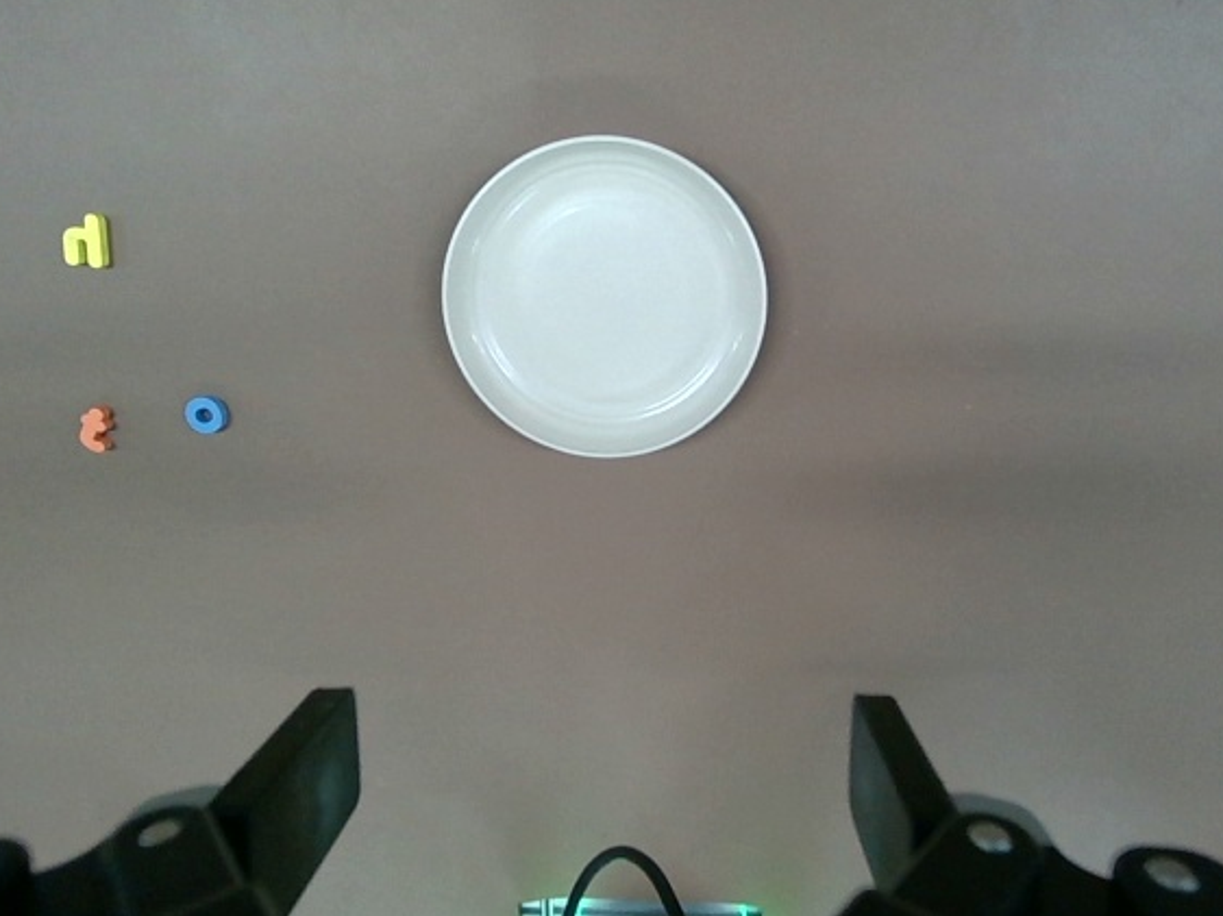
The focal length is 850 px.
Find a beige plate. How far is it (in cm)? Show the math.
Pixel: (606, 296)
Edge pixels: (442, 296), (767, 296)
Size in the image = 767 - 442 = 325 px
Actual size ≈ 19.9 cm
Distance = focal length × actual size / size in the image = 850 × 19.9 / 325 = 52.0 cm
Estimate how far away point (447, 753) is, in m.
0.640
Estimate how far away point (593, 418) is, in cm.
55.6
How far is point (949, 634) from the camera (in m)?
0.603
